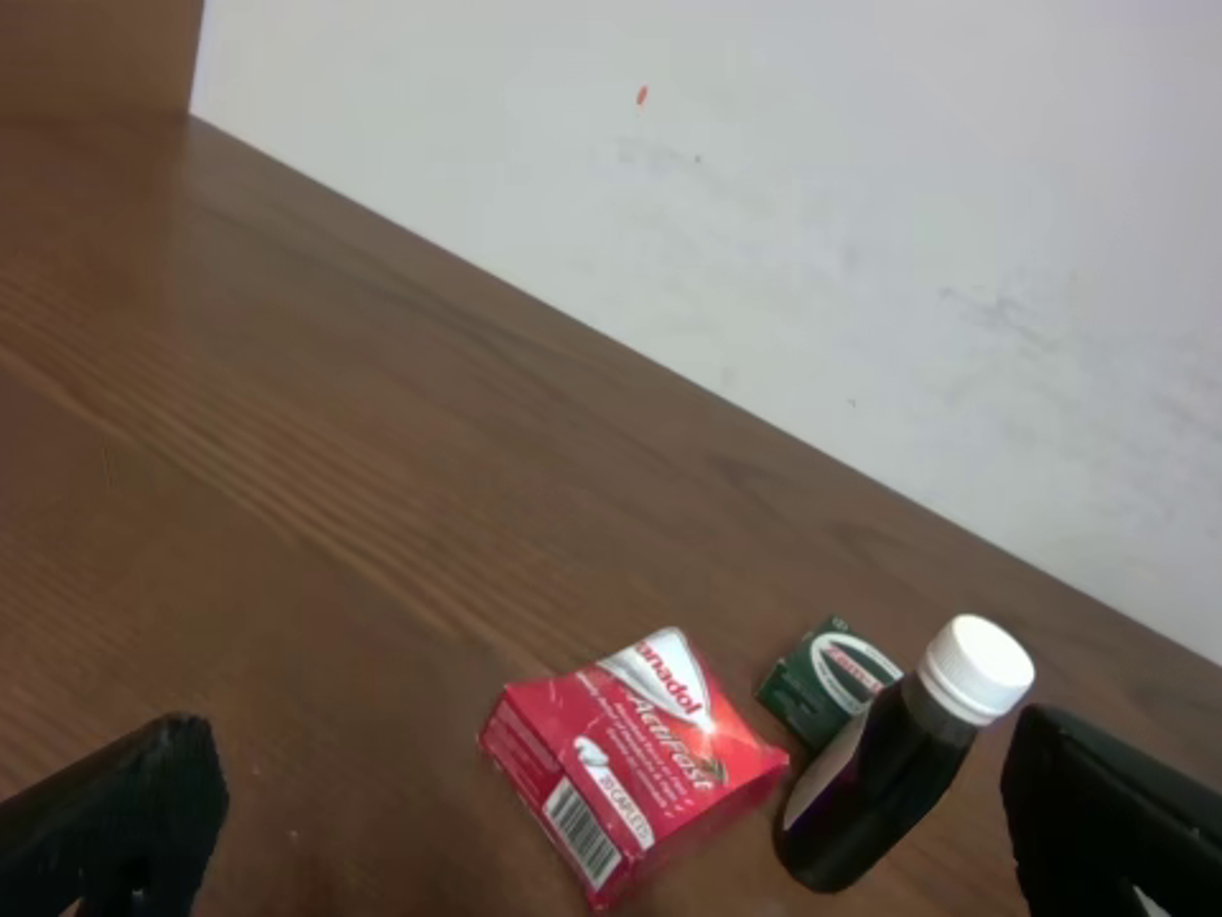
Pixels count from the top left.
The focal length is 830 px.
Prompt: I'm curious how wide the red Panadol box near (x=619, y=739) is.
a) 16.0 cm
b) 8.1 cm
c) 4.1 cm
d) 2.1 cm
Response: b) 8.1 cm

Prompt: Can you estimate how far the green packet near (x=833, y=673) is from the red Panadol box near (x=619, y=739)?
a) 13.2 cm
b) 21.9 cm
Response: a) 13.2 cm

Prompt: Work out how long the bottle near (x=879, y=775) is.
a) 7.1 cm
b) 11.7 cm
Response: b) 11.7 cm

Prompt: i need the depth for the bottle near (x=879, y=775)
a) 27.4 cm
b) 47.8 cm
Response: a) 27.4 cm

